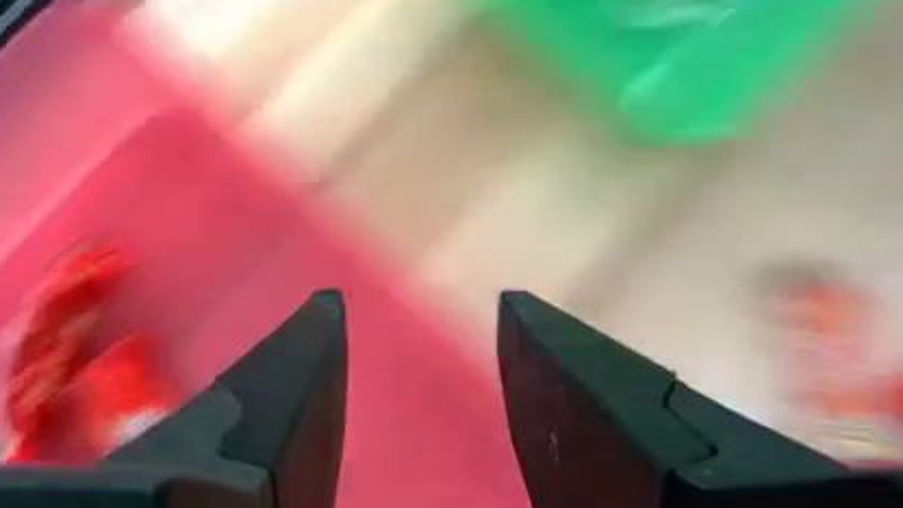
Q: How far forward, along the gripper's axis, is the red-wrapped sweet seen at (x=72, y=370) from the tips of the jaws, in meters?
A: Close to 0.115 meters.
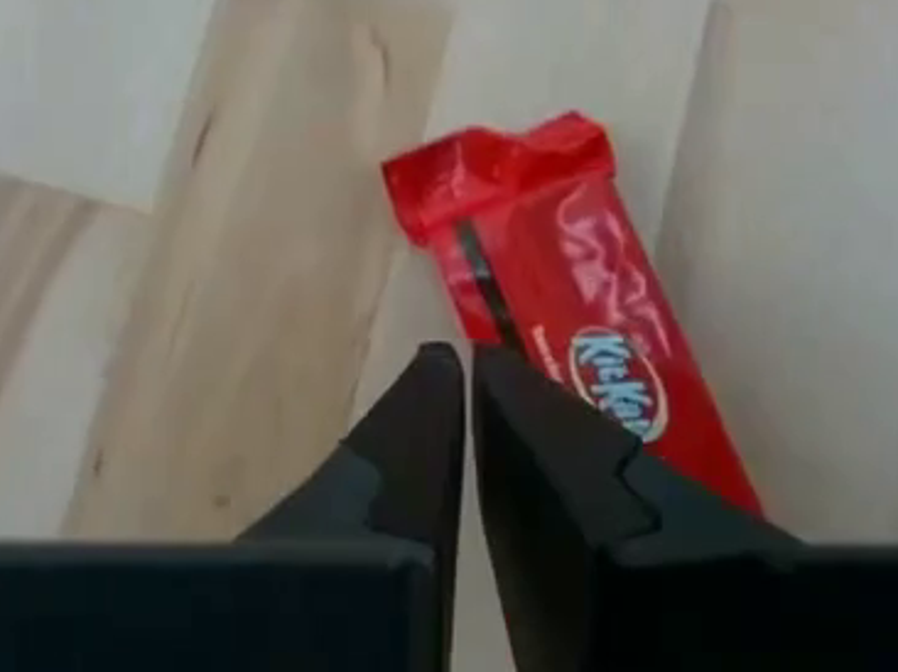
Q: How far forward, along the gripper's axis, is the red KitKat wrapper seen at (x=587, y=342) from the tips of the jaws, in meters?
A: Close to 0.014 meters.
